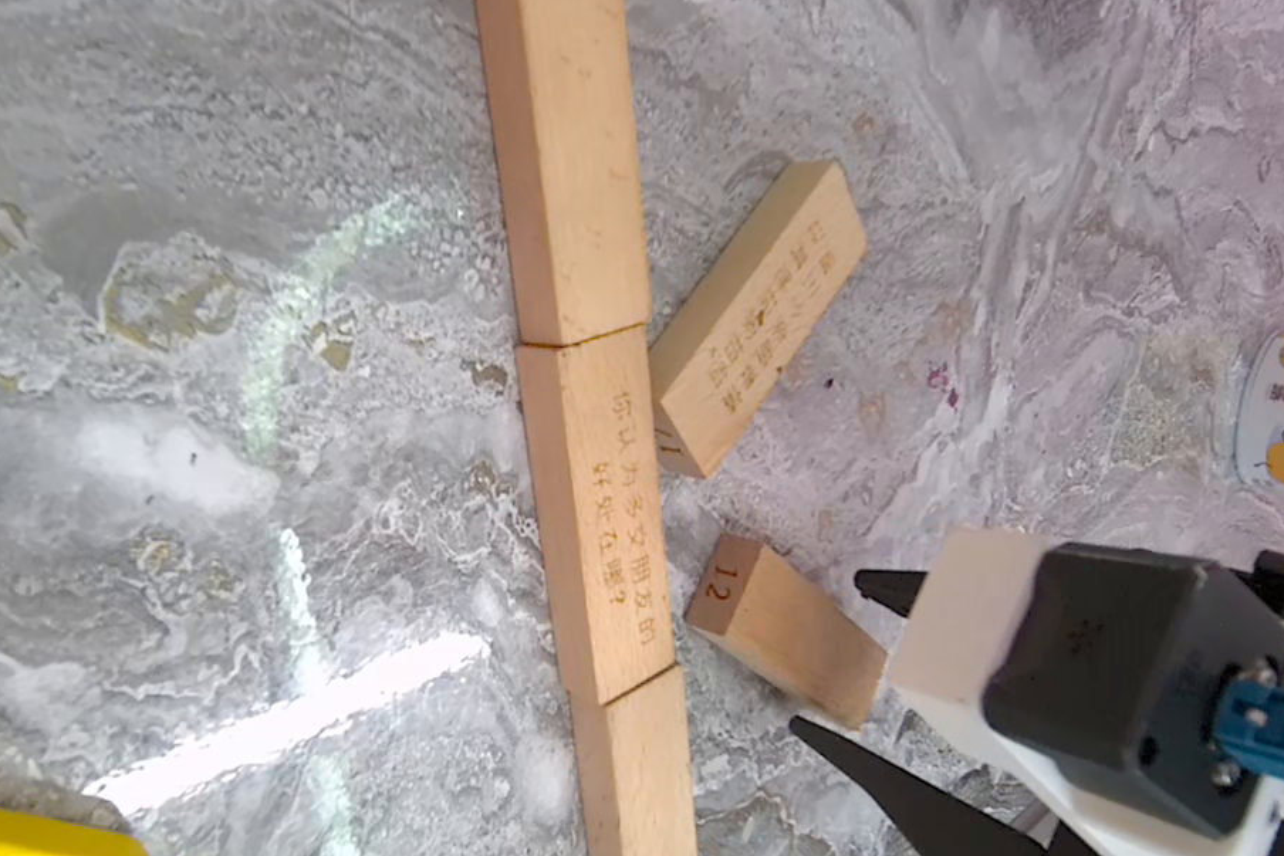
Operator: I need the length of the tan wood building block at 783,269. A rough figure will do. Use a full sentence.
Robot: A ruler laid along the tan wood building block at 783,269 would read about 78 mm.
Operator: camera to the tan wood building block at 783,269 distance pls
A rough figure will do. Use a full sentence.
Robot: The tan wood building block at 783,269 lies at roughly 222 mm from the camera.
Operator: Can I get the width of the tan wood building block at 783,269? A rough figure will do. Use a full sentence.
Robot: The true width of the tan wood building block at 783,269 is 28 mm.
